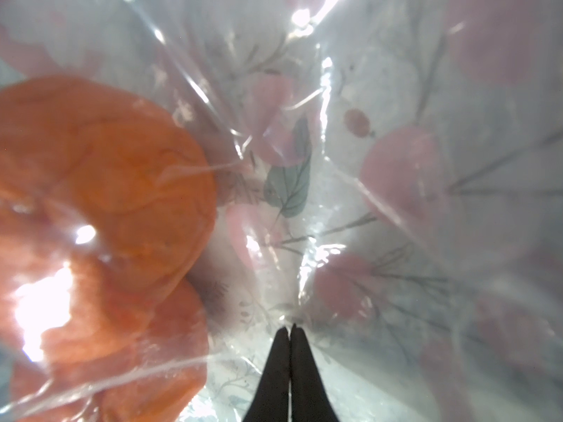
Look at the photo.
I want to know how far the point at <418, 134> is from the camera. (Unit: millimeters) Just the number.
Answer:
59
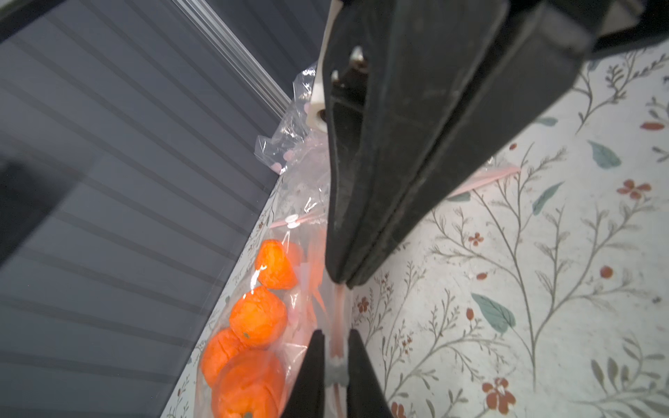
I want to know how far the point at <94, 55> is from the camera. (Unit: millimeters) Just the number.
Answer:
378
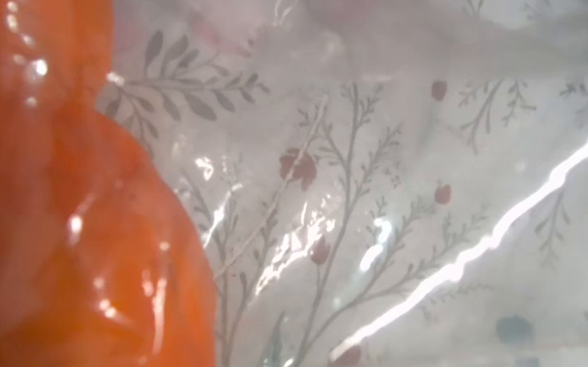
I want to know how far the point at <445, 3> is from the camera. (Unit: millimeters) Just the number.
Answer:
167
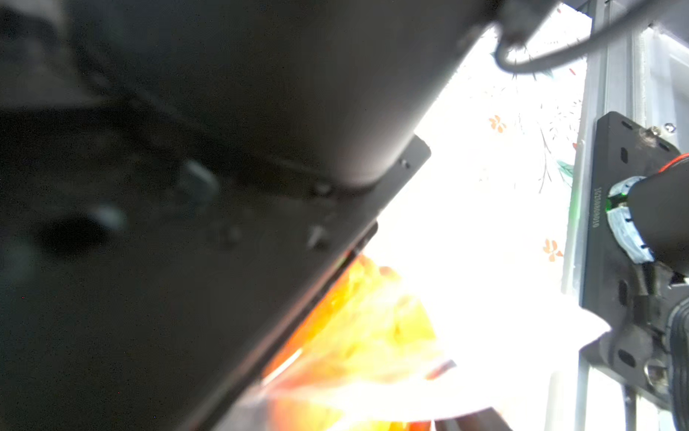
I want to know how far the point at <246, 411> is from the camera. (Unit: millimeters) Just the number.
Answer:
70
